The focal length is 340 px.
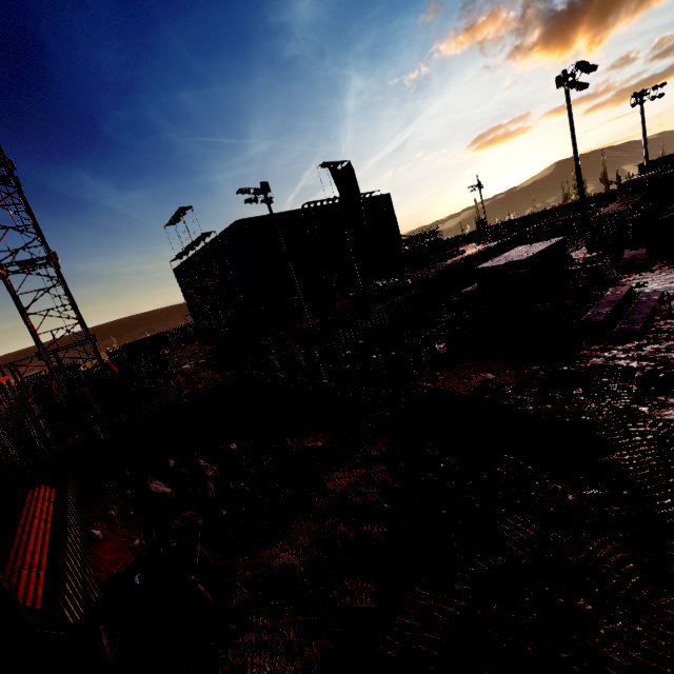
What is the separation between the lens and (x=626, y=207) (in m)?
16.1

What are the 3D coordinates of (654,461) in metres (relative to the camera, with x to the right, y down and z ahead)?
(5.42, 2.13, 5.75)

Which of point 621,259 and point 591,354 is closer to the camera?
point 591,354

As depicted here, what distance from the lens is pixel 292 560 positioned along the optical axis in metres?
5.97

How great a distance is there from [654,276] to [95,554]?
2473 centimetres

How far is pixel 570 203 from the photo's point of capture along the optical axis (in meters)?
62.0

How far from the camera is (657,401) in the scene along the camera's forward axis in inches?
292

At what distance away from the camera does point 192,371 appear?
27234 millimetres

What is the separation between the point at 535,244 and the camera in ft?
45.4

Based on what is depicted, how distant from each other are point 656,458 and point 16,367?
32.8 metres

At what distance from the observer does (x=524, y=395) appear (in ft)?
29.6

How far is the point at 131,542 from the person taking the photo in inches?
504

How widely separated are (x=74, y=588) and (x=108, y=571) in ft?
10.9

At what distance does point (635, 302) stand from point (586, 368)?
4.72m

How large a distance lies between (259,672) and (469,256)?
54.1 metres

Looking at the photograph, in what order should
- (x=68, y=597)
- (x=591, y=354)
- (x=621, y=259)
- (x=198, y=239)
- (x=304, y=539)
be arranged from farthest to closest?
(x=198, y=239), (x=621, y=259), (x=591, y=354), (x=68, y=597), (x=304, y=539)

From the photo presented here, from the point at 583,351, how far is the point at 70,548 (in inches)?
632

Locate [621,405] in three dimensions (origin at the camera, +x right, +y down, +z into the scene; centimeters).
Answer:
(624, 151, 738)

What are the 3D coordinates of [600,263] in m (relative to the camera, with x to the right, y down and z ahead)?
(12.00, -3.33, 15.33)

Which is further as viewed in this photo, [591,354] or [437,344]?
[437,344]

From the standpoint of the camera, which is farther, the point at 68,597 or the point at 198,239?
the point at 198,239

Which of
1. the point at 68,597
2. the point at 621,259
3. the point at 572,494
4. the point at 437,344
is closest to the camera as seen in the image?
the point at 572,494

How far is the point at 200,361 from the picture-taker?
30500 millimetres
